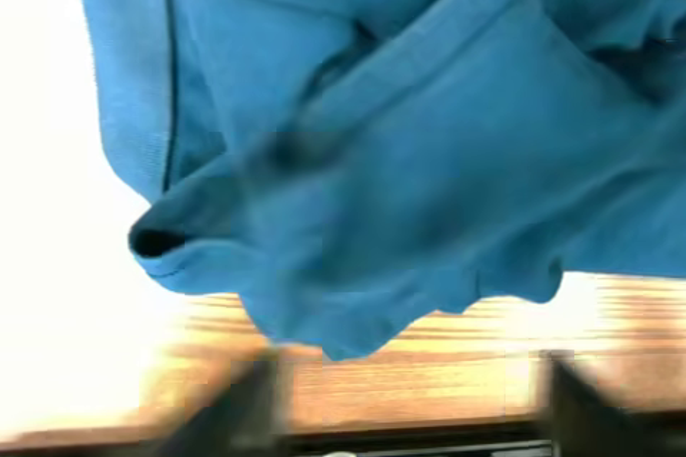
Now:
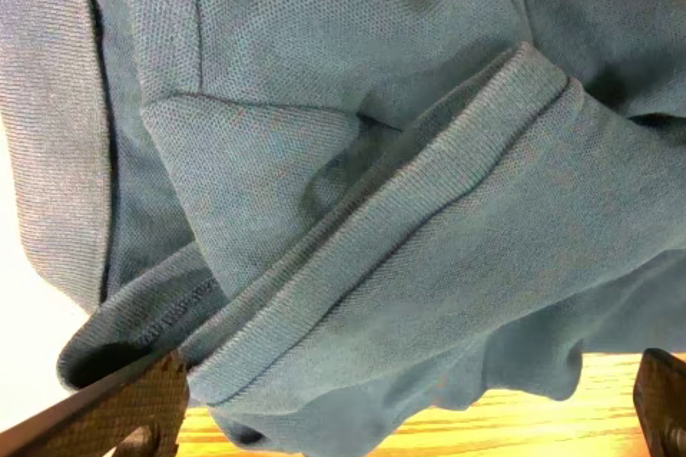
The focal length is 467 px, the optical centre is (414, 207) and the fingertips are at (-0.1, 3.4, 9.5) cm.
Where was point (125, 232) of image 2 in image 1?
[184, 138]
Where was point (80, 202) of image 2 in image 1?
[148, 109]
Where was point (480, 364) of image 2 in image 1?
[474, 272]
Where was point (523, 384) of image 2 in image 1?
[515, 288]
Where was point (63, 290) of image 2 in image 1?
[132, 185]
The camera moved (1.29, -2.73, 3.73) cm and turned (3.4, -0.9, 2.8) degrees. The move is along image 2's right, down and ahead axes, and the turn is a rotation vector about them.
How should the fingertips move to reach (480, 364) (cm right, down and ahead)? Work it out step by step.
Same point in image 1: (474, 272)
Lens distortion: small
Without the rotation = (474, 272) rotated by (-3.4, 0.9, -2.8) degrees = (486, 297)
Parallax in y = 297 - 364 = -67 px
Pixels from centre = 297 - 207 = 90 px
Depth = (focal length * move down - pixels from centre * move ahead) / parallax = (467 * (-2.73) - 90 * 3.73) / (-67) = (-1274.91 - 335.7) / (-67) = -1610.61 / (-67) = 24.0 cm
Right of the camera = (x - centre x) * depth / focal length = (480 - 414) * 24.0 / 467 = 3.4 cm
Down from the camera = (y - centre y) * depth / focal length = (364 - 207) * 24.0 / 467 = 8.1 cm
From the fingertips = (right, down, depth) - fingertips = (3.4, 8.1, 24.0) - (-0.1, 3.4, 9.5) = (3.5, 4.7, 14.5) cm
If I closed now, would that point be between the fingertips? no
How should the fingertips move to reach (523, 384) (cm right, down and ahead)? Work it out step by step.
Same point in image 1: (515, 288)
Lens distortion: small
Without the rotation = (515, 288) rotated by (-3.4, 0.9, -2.8) degrees = (529, 312)
Parallax in y = 312 - 384 = -72 px
Pixels from centre = 312 - 207 = 105 px
Depth = (focal length * move down - pixels from centre * move ahead) / parallax = (467 * (-2.73) - 105 * 3.73) / (-72) = (-1274.91 - 391.65) / (-72) = -1666.56 / (-72) = 23.1 cm
Right of the camera = (x - centre x) * depth / focal length = (523 - 414) * 23.1 / 467 = 5.4 cm
Down from the camera = (y - centre y) * depth / focal length = (384 - 207) * 23.1 / 467 = 8.8 cm
From the fingertips = (right, down, depth) - fingertips = (5.4, 8.8, 23.1) - (-0.1, 3.4, 9.5) = (5.5, 5.4, 13.6) cm
If I closed now, would that point be between the fingertips? no
